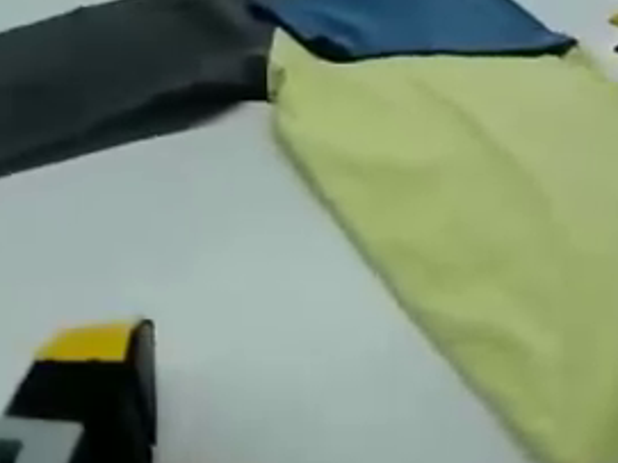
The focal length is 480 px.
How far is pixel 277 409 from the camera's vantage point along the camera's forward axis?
149mm

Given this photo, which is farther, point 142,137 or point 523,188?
point 523,188

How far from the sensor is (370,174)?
0.224m

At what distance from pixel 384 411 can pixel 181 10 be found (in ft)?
0.859

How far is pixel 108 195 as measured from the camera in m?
0.187

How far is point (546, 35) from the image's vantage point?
39.6 cm

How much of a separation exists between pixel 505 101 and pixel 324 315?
0.697ft

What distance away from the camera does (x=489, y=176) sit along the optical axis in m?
0.242

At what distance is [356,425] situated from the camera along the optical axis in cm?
15.0

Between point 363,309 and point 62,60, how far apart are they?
0.651 ft

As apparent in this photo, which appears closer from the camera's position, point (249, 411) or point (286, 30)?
point (249, 411)

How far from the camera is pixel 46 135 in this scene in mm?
192

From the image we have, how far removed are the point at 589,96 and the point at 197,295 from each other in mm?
346

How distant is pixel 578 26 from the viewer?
1.589ft

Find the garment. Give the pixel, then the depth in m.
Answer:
(511, 192), 0.237 m

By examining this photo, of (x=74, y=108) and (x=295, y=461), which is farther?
(x=74, y=108)

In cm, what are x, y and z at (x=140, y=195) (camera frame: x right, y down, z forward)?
(-7.0, -1.2, 19.2)

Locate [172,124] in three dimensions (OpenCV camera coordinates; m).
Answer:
(-0.067, -0.048, 0.221)
